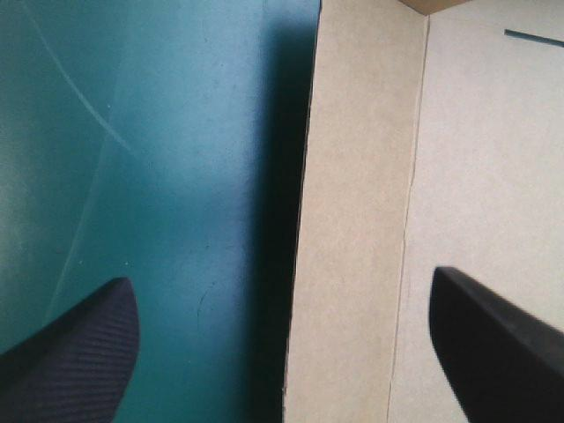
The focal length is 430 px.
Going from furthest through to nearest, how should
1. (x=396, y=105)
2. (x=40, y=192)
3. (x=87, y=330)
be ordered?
(x=396, y=105) → (x=40, y=192) → (x=87, y=330)

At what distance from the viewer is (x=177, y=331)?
246mm

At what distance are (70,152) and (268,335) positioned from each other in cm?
15.1

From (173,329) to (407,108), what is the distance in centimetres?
19.2

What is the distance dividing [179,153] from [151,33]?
0.065 meters

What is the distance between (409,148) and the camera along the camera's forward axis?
0.277 m

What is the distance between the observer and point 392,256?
0.278 m

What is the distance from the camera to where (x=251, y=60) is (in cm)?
24.7

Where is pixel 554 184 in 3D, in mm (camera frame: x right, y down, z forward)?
(199, -4, 317)

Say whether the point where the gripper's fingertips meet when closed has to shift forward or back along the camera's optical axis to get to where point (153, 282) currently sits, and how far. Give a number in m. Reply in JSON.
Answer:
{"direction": "forward", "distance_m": 0.120}

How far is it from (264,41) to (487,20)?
154 millimetres

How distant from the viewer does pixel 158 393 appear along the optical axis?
0.804 feet

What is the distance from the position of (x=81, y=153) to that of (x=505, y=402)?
0.689 ft

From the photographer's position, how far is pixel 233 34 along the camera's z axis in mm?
243

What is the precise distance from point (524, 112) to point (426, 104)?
0.257ft

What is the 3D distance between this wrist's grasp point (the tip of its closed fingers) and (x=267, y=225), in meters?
0.138

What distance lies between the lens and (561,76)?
1.022 feet

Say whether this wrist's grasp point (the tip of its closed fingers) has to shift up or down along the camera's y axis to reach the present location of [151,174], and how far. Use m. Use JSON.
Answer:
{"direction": "up", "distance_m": 0.040}

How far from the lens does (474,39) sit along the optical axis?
0.289 meters

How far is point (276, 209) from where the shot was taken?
0.258 meters

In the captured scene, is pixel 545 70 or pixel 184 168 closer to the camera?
pixel 184 168

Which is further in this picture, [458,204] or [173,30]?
[458,204]

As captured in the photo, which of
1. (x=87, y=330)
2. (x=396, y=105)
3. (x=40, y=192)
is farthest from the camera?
(x=396, y=105)

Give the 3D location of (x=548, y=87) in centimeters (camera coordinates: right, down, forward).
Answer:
(18.9, -7.2, 30.9)

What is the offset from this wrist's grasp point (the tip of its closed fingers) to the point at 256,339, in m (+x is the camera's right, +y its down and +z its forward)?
(-0.015, 0.058, 0.140)

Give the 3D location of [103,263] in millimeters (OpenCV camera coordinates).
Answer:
(-92, 39, 232)

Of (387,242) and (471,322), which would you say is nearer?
(471,322)
